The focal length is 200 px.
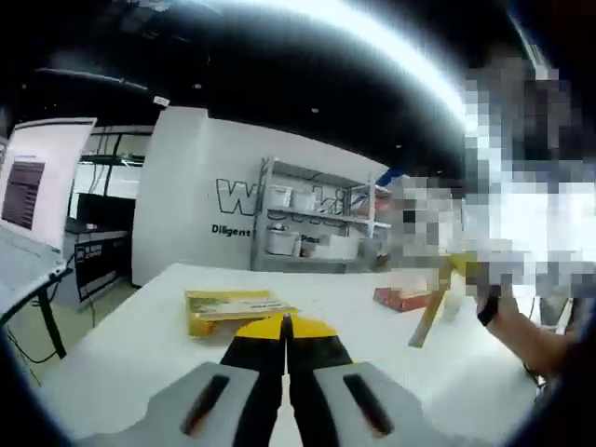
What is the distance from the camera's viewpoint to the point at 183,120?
2.118 m

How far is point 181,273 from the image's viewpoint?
733 millimetres

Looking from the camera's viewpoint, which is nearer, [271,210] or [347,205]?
[271,210]

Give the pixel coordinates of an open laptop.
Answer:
(27, 223)

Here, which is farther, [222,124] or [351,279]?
[222,124]

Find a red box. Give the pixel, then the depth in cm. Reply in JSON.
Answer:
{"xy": [399, 298], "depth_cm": 55.0}

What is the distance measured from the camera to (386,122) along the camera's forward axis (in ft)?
7.518

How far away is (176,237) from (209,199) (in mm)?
680

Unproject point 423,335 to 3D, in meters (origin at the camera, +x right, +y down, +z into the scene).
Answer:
(0.187, 0.157, 0.198)

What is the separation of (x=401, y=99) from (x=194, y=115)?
2.738 metres

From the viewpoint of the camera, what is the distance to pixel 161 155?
80.15 inches

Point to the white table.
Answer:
(141, 354)

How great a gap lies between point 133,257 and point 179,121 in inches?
76.11

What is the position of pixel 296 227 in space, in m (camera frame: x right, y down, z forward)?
(0.071, 0.036, 2.870)

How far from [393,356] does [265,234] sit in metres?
2.083

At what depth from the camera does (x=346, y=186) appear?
2.973 m

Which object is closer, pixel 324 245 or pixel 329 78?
pixel 329 78

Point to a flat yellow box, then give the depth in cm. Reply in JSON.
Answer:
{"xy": [234, 307], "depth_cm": 39.2}

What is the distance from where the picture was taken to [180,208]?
7.187 feet

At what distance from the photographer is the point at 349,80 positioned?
5.505ft

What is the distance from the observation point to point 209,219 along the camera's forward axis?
2.459 metres
